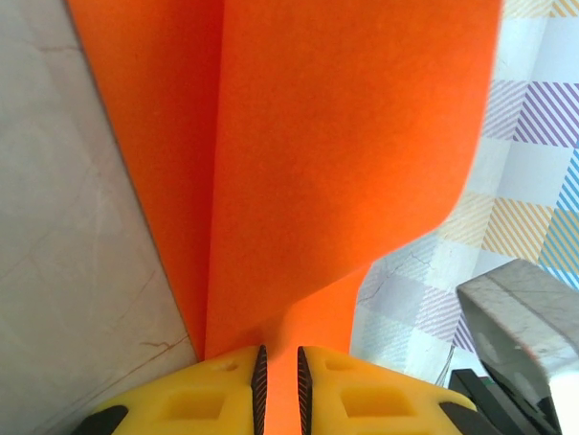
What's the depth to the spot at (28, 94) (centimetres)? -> 4.3 centimetres
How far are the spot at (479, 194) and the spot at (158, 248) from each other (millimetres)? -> 391 millimetres
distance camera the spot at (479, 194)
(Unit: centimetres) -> 38.8 centimetres
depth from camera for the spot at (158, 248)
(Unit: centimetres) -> 6.4 centimetres
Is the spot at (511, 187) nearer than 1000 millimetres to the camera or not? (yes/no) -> yes
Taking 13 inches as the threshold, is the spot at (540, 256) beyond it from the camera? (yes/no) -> yes
